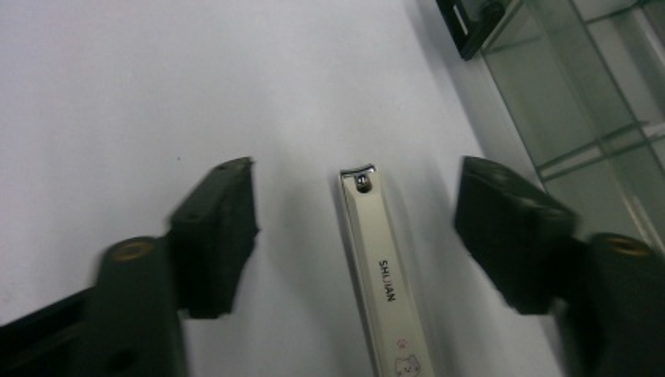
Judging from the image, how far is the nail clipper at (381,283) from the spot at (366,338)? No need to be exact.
Roughly 0.02 metres
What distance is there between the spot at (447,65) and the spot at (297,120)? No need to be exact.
Roughly 0.06 metres
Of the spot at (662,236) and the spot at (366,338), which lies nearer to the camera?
The spot at (662,236)
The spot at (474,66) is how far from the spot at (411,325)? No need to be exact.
Roughly 0.09 metres
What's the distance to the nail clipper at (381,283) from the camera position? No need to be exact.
Roughly 0.10 metres
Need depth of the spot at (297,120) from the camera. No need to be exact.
Roughly 0.12 metres
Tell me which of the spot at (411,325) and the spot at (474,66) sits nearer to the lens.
The spot at (411,325)
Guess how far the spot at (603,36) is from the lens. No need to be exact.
Roughly 0.12 metres
